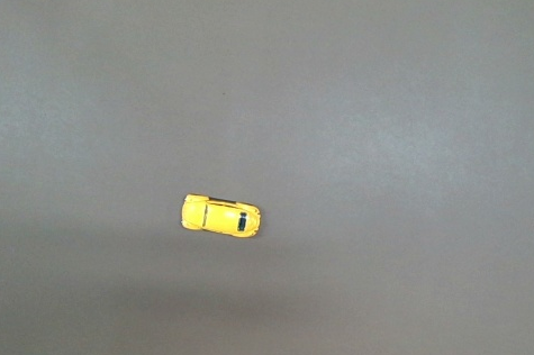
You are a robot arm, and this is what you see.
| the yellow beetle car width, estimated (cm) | 4 |
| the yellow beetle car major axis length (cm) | 10 |
